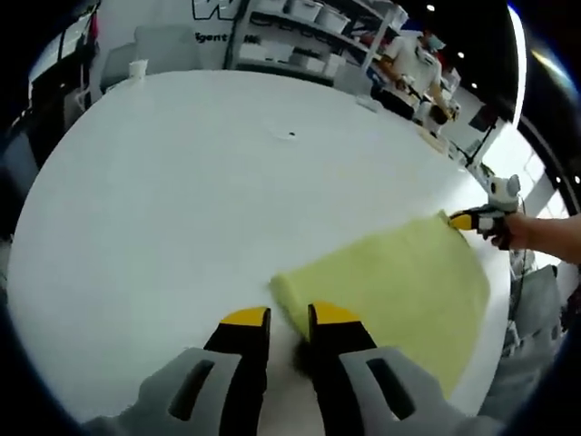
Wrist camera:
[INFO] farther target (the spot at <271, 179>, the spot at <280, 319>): the spot at <271, 179>
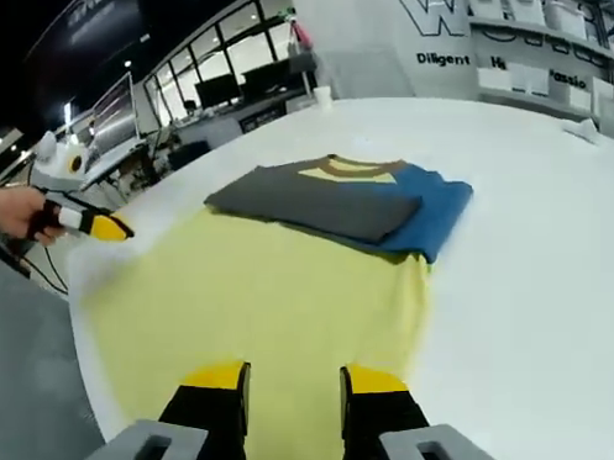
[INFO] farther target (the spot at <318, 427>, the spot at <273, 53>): the spot at <273, 53>
